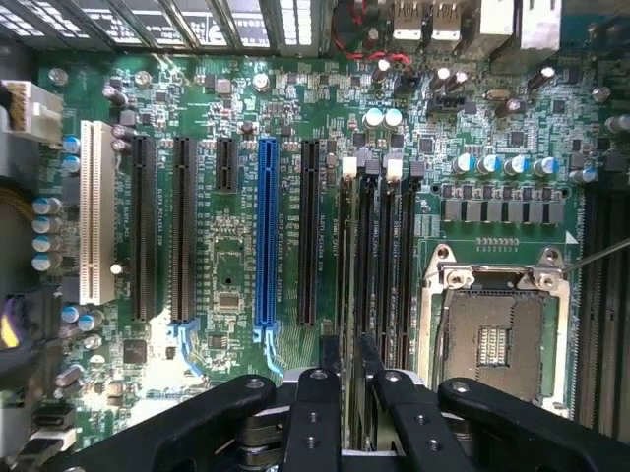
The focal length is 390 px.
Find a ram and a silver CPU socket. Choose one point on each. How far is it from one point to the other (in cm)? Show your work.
Ram: pixel (348, 295), depth: about 19.2 cm
Silver CPU socket: pixel (492, 340), depth: about 19.4 cm
Gap in the image plane: about 7.7 cm
Depth gap = 19.4 - 19.2 = 0.2 cm
Straight-line distance = sqrt(gap in the image plane^2 + depth gap^2) = sqrt(7.7^2 + 0.2^2) = 7.7 cm
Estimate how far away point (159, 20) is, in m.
0.186
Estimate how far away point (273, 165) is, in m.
0.183
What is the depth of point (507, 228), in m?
0.194
